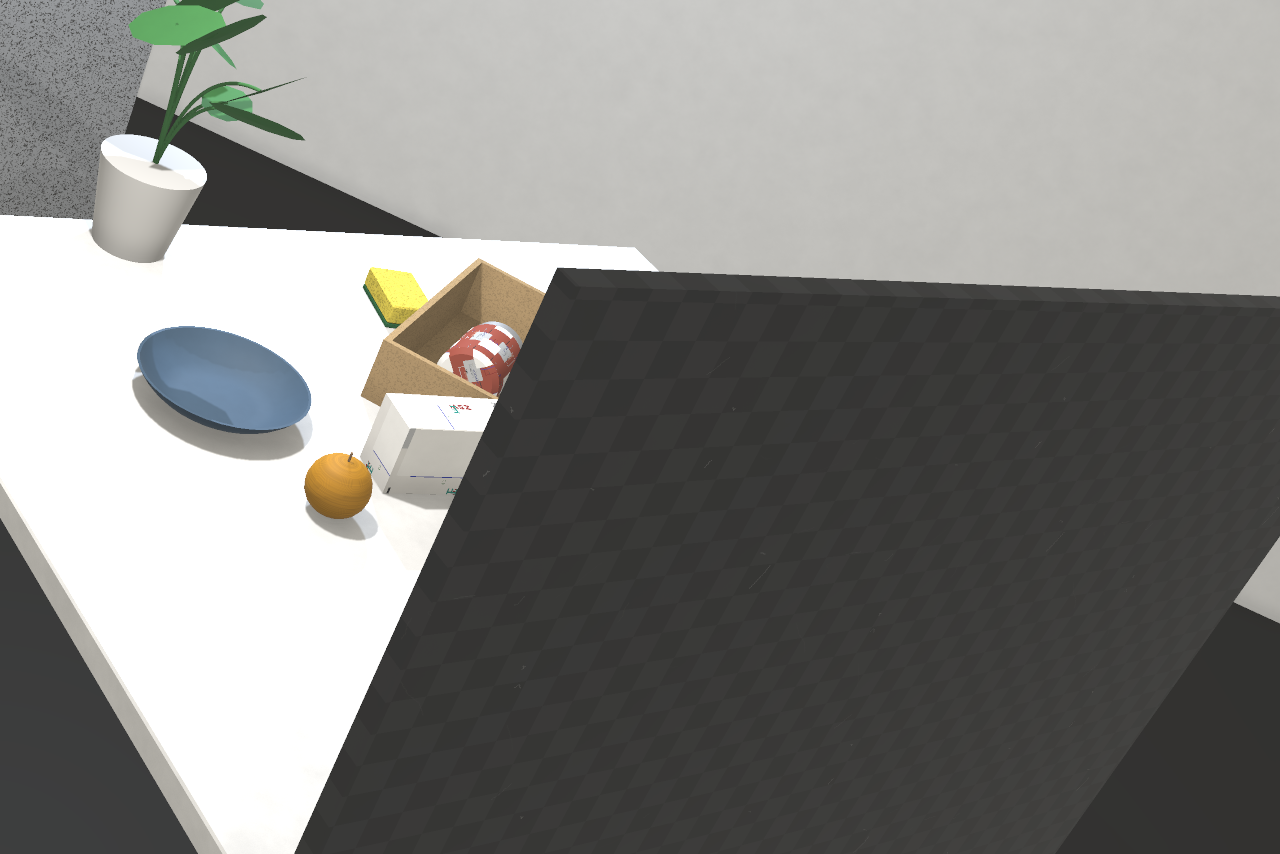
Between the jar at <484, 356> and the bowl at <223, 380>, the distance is 29 cm.
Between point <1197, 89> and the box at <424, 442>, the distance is 278 cm.
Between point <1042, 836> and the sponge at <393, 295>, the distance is 98 cm.
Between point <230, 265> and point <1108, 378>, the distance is 107 cm.
